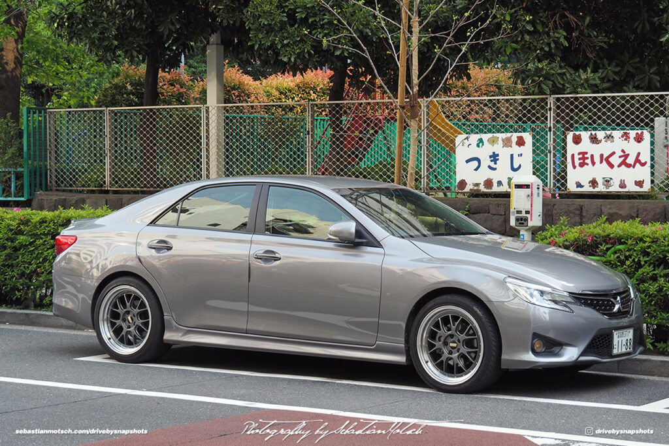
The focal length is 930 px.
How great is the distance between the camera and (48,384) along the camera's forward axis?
6.98m

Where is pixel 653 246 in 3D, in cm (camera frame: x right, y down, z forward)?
(267, 19, 783)

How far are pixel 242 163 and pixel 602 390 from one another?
866cm

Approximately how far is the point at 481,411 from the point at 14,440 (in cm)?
287

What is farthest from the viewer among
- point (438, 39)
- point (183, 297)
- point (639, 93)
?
point (438, 39)

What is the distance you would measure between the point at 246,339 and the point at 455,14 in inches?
372

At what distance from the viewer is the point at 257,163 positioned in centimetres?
1427

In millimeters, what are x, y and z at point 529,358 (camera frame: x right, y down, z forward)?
(1310, 907, 6281)

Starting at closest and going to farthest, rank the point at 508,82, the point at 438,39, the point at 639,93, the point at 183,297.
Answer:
the point at 183,297 → the point at 639,93 → the point at 438,39 → the point at 508,82

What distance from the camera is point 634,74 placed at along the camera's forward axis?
634 inches

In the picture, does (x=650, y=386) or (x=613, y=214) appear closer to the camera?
(x=650, y=386)

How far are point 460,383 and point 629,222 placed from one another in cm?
297

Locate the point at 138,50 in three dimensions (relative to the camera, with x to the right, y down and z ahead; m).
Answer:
(-3.38, -2.97, 16.08)

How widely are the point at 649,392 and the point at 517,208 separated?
271cm

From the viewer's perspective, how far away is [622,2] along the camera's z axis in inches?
601

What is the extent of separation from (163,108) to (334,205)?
27.8ft

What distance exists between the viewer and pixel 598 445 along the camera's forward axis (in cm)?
519

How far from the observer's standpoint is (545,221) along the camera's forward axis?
12.1m

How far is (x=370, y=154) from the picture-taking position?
1362cm

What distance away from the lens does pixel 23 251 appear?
10648 mm

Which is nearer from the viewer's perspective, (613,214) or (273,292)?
(273,292)

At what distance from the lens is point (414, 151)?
11000mm

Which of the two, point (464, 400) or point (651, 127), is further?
point (651, 127)
